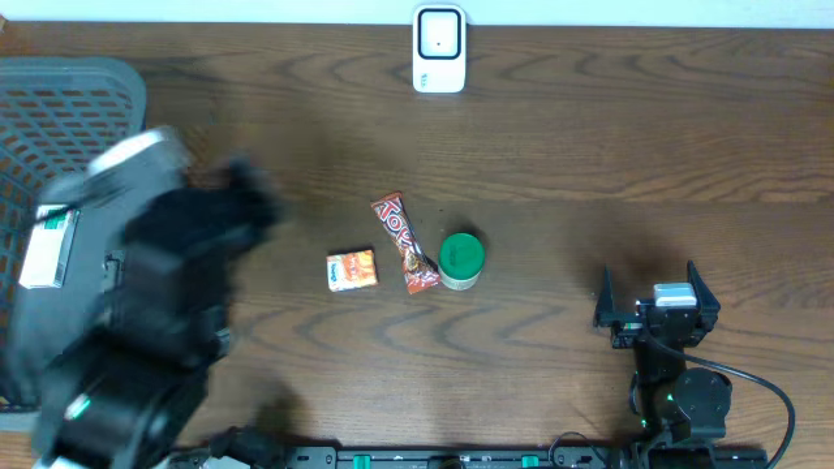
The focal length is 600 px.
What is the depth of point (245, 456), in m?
0.67
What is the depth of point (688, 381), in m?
0.60
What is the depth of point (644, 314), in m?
0.70
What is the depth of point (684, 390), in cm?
59.5
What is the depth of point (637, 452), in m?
0.67
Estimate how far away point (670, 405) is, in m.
0.61
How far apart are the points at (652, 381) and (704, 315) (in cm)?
10.5
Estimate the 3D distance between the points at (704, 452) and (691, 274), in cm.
20.7
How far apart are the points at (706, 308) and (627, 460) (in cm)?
20.2
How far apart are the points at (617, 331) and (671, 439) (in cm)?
13.2
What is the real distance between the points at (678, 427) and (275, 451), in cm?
44.8
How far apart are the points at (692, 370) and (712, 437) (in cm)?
6.5
